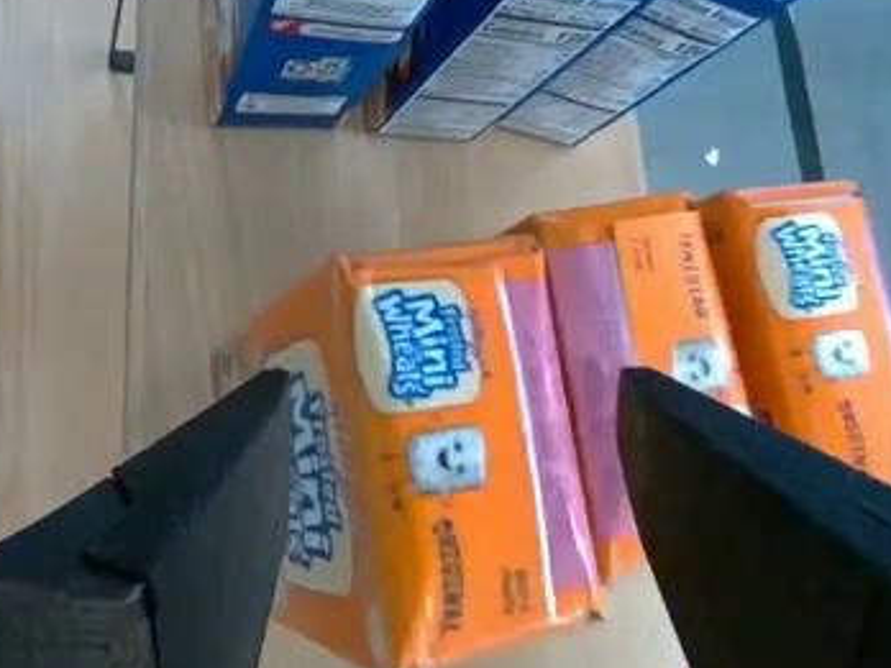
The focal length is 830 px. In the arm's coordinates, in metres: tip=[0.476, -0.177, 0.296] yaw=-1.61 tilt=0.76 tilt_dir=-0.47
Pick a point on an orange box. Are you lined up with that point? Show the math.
Orange box: at (436, 566)
Spot straight below the gripper: (378, 427)
Offset right in the image ≈ 0.010 m
Offset up in the image ≈ -0.022 m
Image right, in the arm's axes = (cos(yaw), sin(yaw)) = (cos(-1.61), sin(-1.61)) = (-0.039, -0.999)
Image up, in the arm's axes = (-sin(yaw), cos(yaw)) = (0.999, -0.039)
Move = offset right · image right + offset up · image up = 0.010 · (-0.039, -0.999) + (-0.022) · (0.999, -0.039) = (-0.022, -0.009) m
Target = tip + move = (0.476, -0.177) + (-0.022, -0.009) = (0.454, -0.186) m
Distance to move = √((-0.022)² + (-0.009)²) = 0.024 m
Lined up (within 0.02 m)? 0.024 ≥ 0.02, so no
